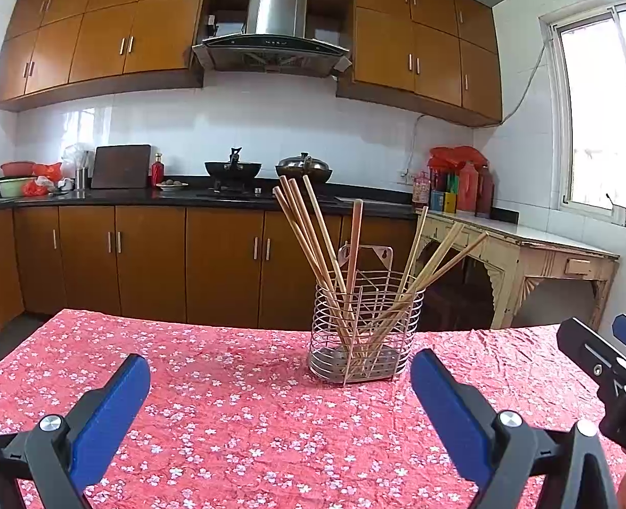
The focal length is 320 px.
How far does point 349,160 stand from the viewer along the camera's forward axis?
2029mm

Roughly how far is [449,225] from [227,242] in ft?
3.301

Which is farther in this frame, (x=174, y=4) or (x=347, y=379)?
(x=174, y=4)

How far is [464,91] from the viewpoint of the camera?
167.5 cm

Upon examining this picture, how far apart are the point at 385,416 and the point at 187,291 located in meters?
1.359

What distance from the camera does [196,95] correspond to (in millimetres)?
1766

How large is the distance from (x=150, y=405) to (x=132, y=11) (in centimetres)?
206.8

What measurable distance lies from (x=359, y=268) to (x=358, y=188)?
69.6 cm

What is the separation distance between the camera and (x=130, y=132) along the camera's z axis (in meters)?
1.736

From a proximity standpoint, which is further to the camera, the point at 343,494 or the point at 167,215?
the point at 167,215

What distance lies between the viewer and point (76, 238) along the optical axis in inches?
51.46

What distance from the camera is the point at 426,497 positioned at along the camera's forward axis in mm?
210

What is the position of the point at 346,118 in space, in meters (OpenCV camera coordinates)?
(0.237, -0.904, 1.965)

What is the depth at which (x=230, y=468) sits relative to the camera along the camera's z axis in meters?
0.229

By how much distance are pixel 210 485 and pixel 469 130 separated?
260.4cm

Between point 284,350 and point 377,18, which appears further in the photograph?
point 377,18

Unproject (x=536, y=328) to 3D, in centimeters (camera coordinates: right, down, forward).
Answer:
(55.0, 17.1, 61.3)

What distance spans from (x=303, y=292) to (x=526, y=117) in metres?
1.780

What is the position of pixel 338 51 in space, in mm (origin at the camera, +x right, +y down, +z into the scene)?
(164, -1087, 1446)

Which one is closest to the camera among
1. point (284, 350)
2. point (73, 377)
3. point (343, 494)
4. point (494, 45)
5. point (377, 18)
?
point (343, 494)

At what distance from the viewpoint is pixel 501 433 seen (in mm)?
62

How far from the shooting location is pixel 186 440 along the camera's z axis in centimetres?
25.0

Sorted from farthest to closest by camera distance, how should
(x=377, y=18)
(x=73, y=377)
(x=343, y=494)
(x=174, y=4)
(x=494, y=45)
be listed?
(x=494, y=45) > (x=377, y=18) > (x=174, y=4) > (x=73, y=377) > (x=343, y=494)
